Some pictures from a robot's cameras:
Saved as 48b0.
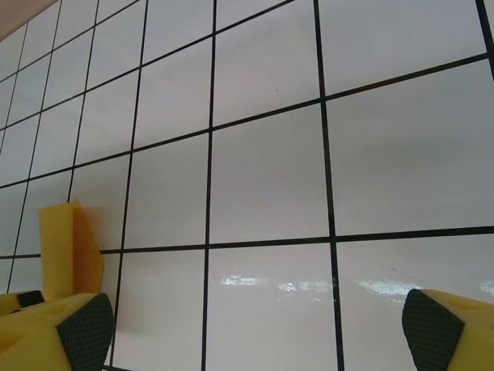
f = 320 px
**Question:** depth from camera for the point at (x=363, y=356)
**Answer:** 178mm

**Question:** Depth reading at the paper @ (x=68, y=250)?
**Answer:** 306mm

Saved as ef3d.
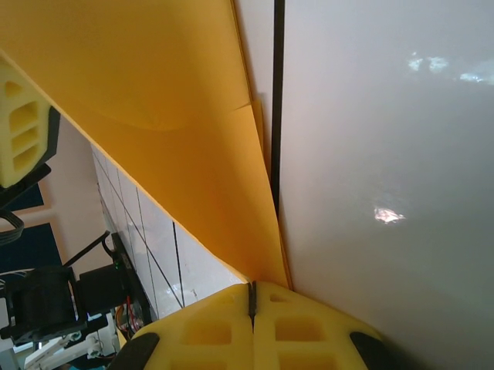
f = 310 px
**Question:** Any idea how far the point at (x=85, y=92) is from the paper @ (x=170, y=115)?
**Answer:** 22mm

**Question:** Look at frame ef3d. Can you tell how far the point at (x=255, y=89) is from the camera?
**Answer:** 82mm

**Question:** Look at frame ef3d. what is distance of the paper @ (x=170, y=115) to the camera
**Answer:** 86mm

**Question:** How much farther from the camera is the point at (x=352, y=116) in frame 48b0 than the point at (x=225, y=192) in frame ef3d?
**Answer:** 126mm

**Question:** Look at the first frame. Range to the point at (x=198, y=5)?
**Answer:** 328mm

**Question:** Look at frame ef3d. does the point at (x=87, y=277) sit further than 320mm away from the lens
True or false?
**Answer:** True

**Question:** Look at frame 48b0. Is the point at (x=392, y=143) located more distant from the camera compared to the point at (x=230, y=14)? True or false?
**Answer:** False

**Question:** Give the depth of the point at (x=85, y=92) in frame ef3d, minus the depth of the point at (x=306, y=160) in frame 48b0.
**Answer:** -147mm

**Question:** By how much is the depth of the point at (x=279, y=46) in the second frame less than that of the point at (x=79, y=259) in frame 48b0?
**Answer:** 253mm

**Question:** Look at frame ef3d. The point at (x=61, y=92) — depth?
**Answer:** 76mm

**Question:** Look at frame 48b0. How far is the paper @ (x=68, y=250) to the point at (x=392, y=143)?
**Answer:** 298mm

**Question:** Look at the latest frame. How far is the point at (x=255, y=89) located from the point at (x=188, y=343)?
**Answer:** 64mm

